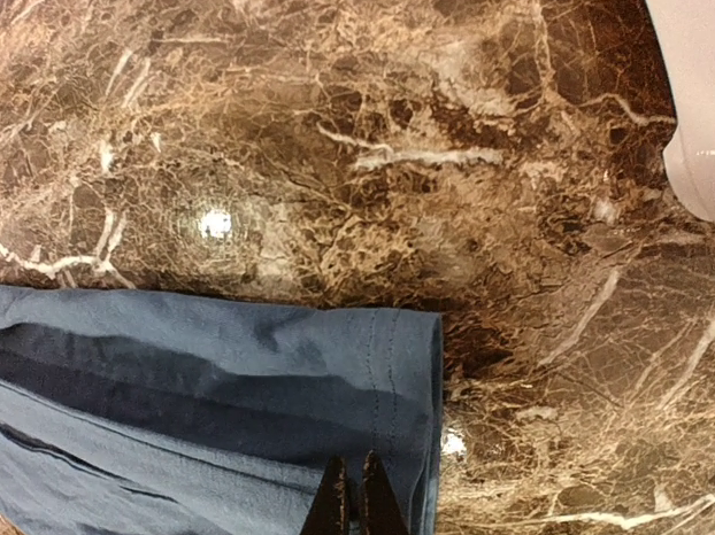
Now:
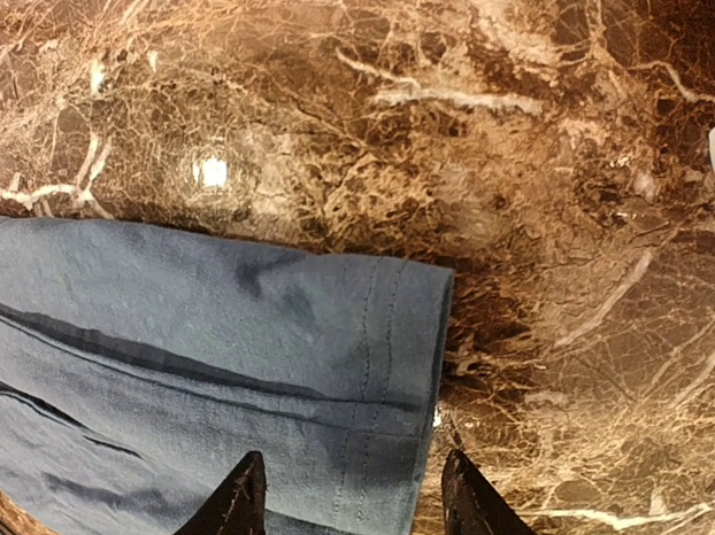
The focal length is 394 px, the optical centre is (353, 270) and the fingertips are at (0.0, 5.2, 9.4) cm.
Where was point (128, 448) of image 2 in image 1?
[165, 494]
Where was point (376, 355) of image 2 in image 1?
[382, 391]
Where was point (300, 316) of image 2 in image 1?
[314, 364]
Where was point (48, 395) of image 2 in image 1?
[83, 452]
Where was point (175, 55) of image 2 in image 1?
[176, 136]
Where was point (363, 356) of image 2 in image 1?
[371, 393]
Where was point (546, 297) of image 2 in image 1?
[524, 324]
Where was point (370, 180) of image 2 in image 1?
[358, 239]
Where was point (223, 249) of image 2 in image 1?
[241, 312]
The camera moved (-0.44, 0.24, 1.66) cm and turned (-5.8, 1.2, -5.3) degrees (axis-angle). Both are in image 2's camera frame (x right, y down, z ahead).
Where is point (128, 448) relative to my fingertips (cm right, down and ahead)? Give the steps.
Match in image 1: (165, 494)
Lens distortion: too large to triangulate
Depth by eye ≈ 14.0 cm
Right of the camera ≈ -9.8 cm
Down from the camera ≈ 7.7 cm
From the fingertips = (right, down, depth) − fingertips = (-9.8, 7.7, 14.0) − (0.0, 5.2, 9.4) = (-9.8, 2.5, 4.6) cm
Would closing now pinch that exact spot? no
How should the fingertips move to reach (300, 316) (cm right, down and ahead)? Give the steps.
Match in image 1: (314, 364)
Lens distortion: small
With the camera's turn undone = (314, 364) rotated by (5.8, -1.2, 5.3) degrees = (300, 319)
Disparity in y = 319 − 316 = 3 px, too small to triangulate
Depth by eye ≈ 10.9 cm
Right of the camera = (x − centre x) × depth ÷ focal length = (300 − 353) × 10.9 ÷ 394 = -1.5 cm
Down from the camera = (y − centre y) × depth ÷ focal length = (316 − 270) × 10.9 ÷ 394 = 1.3 cm
From the fingertips = (right, down, depth) − fingertips = (-1.5, 1.3, 10.9) − (0.0, 5.2, 9.4) = (-1.5, -3.9, 1.5) cm
Would closing now pinch that exact spot? no
